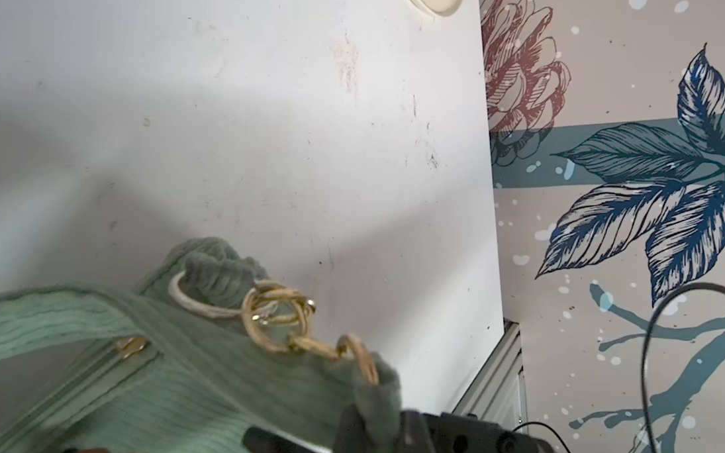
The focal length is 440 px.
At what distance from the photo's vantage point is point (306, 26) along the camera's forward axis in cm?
32.2

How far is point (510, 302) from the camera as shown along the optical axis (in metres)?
0.770

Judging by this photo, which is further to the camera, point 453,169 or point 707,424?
point 707,424

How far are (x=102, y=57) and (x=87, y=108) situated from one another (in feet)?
0.081

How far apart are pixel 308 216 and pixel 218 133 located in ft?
0.303

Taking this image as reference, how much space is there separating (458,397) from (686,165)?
415mm

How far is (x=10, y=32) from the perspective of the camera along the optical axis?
183 mm

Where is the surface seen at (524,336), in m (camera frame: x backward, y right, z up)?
(-0.772, 0.277, -0.173)

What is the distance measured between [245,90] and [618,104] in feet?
1.791

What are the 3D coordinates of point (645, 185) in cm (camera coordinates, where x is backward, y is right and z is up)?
(-60.5, 39.9, 5.5)

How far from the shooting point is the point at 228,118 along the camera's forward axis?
0.271 metres

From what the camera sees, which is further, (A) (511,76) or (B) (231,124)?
(A) (511,76)

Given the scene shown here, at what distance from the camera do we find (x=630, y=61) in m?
0.576

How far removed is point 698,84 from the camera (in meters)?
0.540

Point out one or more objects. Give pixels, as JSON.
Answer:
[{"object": "gold rings", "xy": [281, 316]}]

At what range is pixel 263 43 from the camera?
291 millimetres

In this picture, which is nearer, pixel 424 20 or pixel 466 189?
pixel 424 20

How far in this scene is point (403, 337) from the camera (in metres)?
0.452
